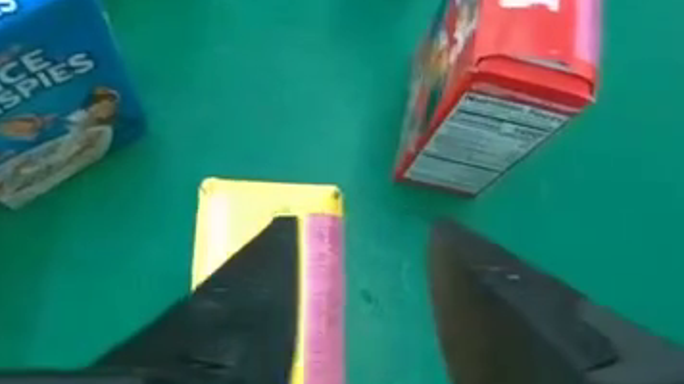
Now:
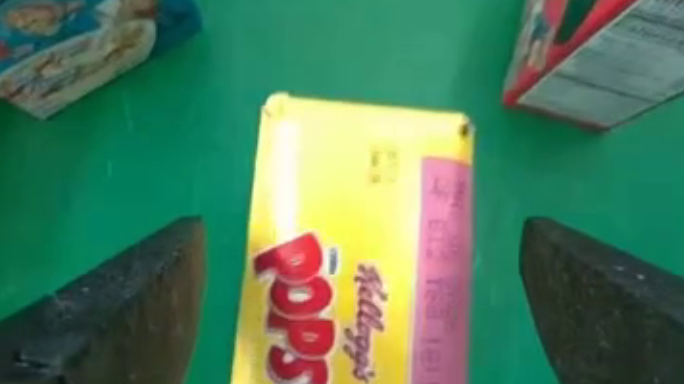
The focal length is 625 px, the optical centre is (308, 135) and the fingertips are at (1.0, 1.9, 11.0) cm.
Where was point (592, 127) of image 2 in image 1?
[465, 194]
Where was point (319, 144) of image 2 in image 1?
[242, 211]
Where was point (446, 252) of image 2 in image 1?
[326, 274]
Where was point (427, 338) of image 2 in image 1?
[314, 332]
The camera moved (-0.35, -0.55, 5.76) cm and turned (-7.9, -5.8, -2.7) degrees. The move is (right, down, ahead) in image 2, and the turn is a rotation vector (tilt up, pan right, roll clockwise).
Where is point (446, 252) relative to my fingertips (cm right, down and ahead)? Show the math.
Same point in image 1: (326, 274)
Lens distortion: small
Corrected for the turn = (326, 274) rotated by (7.9, 5.8, 2.7) degrees = (384, 189)
Shift in y = 189 - 252 = -63 px
Pixels from centre = 189 - 135 = 54 px
Depth = (focal length * move down - pixels from centre * move ahead) / shift = (625 * (-0.55) - 54 * 5.76) / (-63) = (-343.75 - 311.04) / (-63) = -654.79 / (-63) = 10.4 cm
Right of the camera = (x - centre x) * depth / focal length = (446 - 308) * 10.4 / 625 = 2.3 cm
Down from the camera = (y - centre y) * depth / focal length = (252 - 135) * 10.4 / 625 = 1.9 cm
Offset = (right, down, depth) - fingertips = (2.3, 1.9, 10.4) - (1.0, 1.9, 11.0) = (1.3, 0.0, -0.6) cm
Between the fingers? yes
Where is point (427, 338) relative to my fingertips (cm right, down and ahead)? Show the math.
Same point in image 1: (314, 332)
Lens distortion: small
Corrected for the turn = (314, 332) rotated by (7.9, 5.8, 2.7) degrees = (369, 243)
Shift in y = 243 - 338 = -95 px
Pixels from centre = 243 - 135 = 108 px
Depth = (focal length * move down - pixels from centre * move ahead) / shift = (625 * (-0.55) - 108 * 5.76) / (-95) = (-343.75 - 622.08) / (-95) = -965.83 / (-95) = 10.2 cm
Right of the camera = (x - centre x) * depth / focal length = (427 - 308) * 10.2 / 625 = 1.9 cm
Down from the camera = (y - centre y) * depth / focal length = (338 - 135) * 10.2 / 625 = 3.3 cm
Offset = (right, down, depth) - fingertips = (1.9, 3.3, 10.2) - (1.0, 1.9, 11.0) = (0.9, 1.4, -0.8) cm
Between the fingers? maybe
